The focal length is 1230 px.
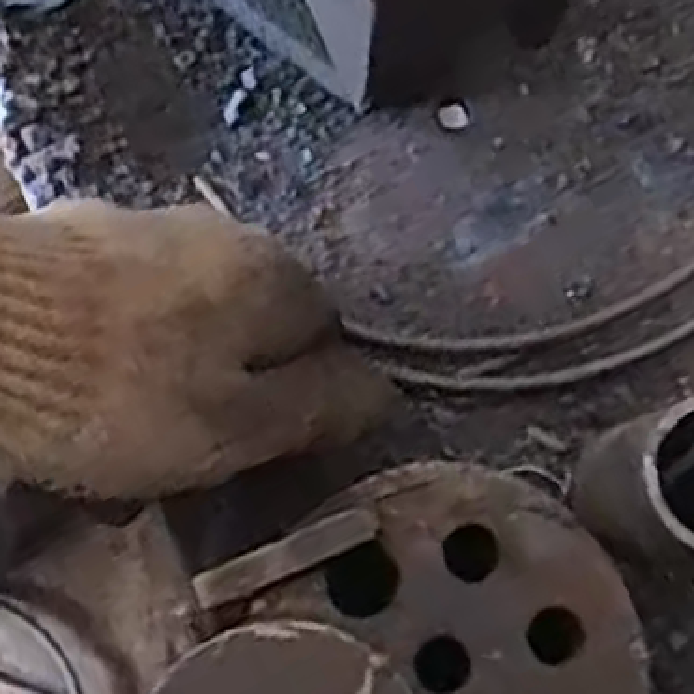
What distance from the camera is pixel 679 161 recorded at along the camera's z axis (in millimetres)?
411

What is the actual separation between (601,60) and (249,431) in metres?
0.195

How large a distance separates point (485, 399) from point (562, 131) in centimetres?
9.5

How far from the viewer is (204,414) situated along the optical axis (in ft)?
0.972

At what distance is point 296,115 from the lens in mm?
402

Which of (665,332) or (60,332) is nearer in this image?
(60,332)

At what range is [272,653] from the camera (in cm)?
29.8

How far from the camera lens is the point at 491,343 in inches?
15.27

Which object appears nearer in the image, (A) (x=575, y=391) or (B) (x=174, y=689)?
(B) (x=174, y=689)

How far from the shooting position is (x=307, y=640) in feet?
0.983

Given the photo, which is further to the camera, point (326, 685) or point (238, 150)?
point (238, 150)

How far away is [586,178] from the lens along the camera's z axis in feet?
1.337

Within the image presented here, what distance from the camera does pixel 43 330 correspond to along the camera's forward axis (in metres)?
0.279

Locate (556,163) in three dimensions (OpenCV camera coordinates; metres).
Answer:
(0.070, -0.061, 0.408)

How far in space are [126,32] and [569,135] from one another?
0.151 m

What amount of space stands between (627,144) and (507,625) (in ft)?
0.554

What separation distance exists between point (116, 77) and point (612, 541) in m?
0.215

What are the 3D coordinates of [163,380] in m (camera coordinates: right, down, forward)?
(-0.043, 0.008, 0.285)

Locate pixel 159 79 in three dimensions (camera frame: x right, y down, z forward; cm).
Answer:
(-6.1, -8.8, 39.8)

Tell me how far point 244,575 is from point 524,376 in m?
0.117

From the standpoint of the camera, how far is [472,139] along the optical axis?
408 mm
